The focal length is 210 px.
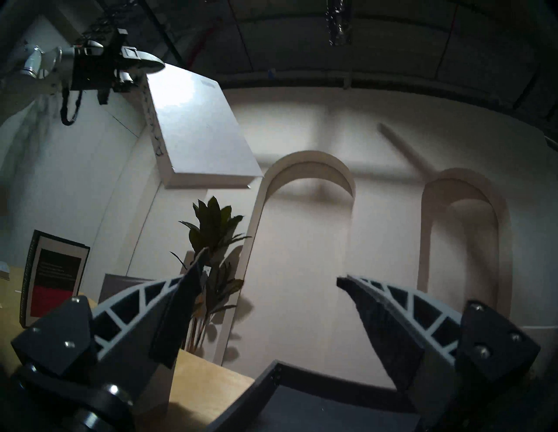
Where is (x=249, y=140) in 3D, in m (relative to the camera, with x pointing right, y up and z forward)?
(-0.258, 0.748, 2.032)

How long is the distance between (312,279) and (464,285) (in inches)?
46.96

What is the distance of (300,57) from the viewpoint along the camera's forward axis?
11.431 ft

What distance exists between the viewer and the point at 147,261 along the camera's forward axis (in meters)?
2.052

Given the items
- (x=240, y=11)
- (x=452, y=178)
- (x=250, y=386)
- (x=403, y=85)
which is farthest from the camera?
(x=240, y=11)

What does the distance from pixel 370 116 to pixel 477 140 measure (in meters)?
0.988

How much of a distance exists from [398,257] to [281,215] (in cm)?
98.6

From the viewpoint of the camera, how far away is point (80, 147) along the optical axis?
5.670ft

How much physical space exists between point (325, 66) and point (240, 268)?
3.829 m

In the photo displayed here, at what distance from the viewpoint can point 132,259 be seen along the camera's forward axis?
2.106 m

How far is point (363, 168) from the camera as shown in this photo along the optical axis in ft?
5.533

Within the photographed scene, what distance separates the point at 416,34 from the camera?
250.5 centimetres

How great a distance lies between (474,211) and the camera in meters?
1.543

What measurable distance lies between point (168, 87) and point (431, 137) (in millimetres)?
2049

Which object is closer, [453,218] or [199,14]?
[453,218]

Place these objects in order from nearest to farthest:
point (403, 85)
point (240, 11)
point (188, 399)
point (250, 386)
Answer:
point (250, 386)
point (188, 399)
point (403, 85)
point (240, 11)

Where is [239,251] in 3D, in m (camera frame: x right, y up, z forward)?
(-0.287, -0.277, 1.680)

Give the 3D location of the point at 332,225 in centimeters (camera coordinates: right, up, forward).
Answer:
(48.0, -7.4, 178.0)

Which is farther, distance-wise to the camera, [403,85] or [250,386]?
[403,85]

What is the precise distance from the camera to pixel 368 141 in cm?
175.5

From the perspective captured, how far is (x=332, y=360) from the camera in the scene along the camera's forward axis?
128.9 cm

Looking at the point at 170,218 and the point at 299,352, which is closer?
the point at 299,352

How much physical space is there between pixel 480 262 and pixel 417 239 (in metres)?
0.653
